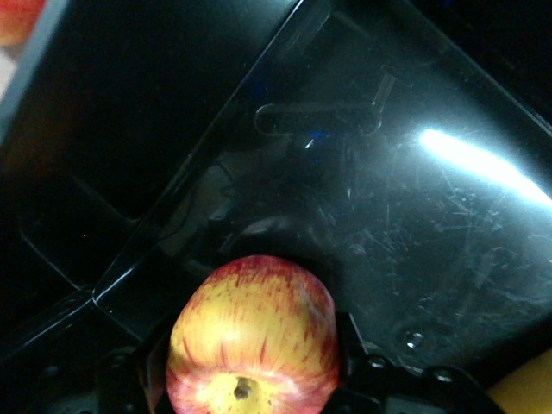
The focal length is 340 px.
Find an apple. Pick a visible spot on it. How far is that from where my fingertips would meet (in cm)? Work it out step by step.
Where the fingertips would meet: at (257, 337), depth ≈ 16.4 cm
Apple: at (253, 338), depth ≈ 11.6 cm
Ahead = object depth − fingertip depth = 11.6 − 16.4 = -4.8 cm
Right of the fingertips ≈ 0.1 cm
Down from the fingertips ≈ -1.8 cm
Total distance = √(ahead² + right² + down²) = √((-4.8)² + 0.1² + (-1.8)²) = 5.1 cm
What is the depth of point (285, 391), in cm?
11.8
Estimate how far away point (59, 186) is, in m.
0.10
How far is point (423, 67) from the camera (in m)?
0.14
